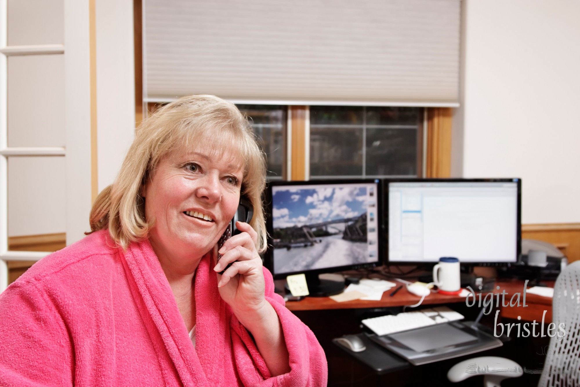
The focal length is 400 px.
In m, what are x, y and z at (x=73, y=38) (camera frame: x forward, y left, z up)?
(1.51, 0.82, 0.59)

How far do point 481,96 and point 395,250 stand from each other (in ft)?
3.52

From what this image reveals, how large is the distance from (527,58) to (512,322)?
151cm

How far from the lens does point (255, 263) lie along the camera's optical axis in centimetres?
100

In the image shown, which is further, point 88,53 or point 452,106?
point 452,106

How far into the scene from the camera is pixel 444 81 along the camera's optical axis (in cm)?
233

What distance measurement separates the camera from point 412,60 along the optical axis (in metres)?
2.29

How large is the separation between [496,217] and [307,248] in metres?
0.97

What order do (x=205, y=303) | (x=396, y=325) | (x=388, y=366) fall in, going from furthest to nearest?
(x=396, y=325) → (x=388, y=366) → (x=205, y=303)

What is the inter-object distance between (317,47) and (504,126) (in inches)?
46.4

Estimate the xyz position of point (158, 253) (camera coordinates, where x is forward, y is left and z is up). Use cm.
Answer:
(98, 33, -15)

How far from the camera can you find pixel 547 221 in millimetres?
2406

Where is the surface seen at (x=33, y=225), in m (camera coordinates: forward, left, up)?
(1.62, 1.04, -0.13)

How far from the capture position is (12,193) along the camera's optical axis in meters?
1.59

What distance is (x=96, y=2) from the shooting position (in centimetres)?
200

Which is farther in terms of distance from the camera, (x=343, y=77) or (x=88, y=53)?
(x=343, y=77)

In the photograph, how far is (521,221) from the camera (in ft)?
7.36

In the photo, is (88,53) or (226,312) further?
(88,53)

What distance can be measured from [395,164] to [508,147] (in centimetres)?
64

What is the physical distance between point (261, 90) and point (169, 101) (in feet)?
1.62

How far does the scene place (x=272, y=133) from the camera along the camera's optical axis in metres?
2.37

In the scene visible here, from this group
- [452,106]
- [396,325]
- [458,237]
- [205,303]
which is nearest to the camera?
[205,303]

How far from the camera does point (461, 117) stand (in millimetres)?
2330
